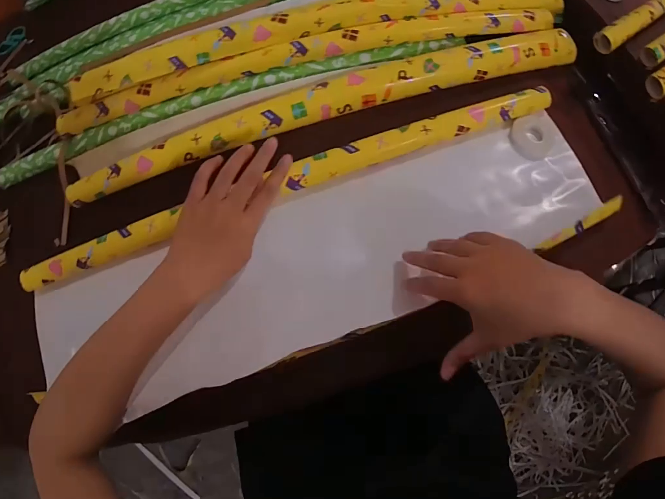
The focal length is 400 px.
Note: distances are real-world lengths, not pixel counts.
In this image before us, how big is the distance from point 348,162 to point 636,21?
47.9 cm

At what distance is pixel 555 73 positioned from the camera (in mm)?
465

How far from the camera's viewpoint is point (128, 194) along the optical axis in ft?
1.662

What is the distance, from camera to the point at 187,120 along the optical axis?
0.409 m

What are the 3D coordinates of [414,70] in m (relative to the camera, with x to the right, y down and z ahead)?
(0.096, -0.205, 0.420)

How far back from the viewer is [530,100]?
42.1 cm

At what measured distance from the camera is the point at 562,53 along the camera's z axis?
0.429 m

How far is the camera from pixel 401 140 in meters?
0.412

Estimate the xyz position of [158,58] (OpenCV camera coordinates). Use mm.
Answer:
(-203, -219, 392)

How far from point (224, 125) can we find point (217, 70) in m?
0.081

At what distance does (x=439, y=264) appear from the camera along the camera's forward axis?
0.337 metres

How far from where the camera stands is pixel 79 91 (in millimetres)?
382

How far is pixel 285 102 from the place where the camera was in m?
0.415

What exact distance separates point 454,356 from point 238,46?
399mm

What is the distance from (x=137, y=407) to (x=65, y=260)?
7.56 inches

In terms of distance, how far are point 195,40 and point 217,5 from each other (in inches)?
5.83

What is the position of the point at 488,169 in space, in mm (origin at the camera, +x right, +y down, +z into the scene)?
(175, -88, 416)

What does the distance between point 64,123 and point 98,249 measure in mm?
191
